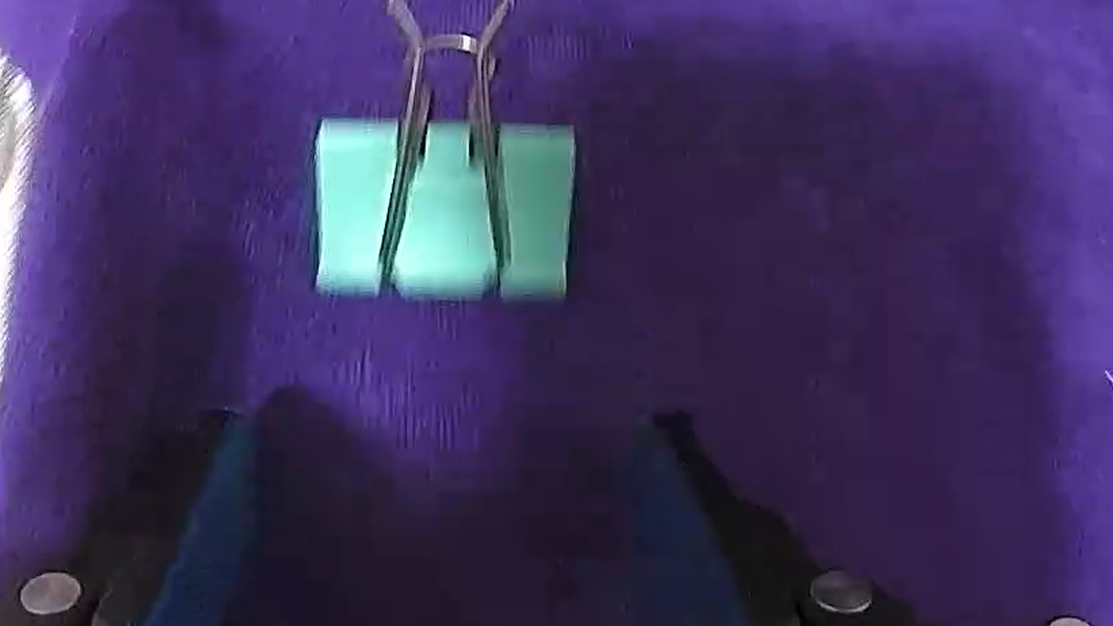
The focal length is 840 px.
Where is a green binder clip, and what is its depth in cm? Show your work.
Position in the image: (433, 210)
Edges: (320, 126), (533, 126)
Size in pixels = 533 - 320 = 213 px
Real size ≈ 3.3 cm
Distance from the camera = focal length · real size / size in pixels = 840 · 3.3 / 213 = 13.0 cm
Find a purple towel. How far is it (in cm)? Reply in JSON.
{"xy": [1028, 357], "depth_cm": 13.3}
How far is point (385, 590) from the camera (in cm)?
11.7
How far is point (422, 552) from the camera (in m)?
0.119
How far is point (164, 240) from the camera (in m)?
0.128
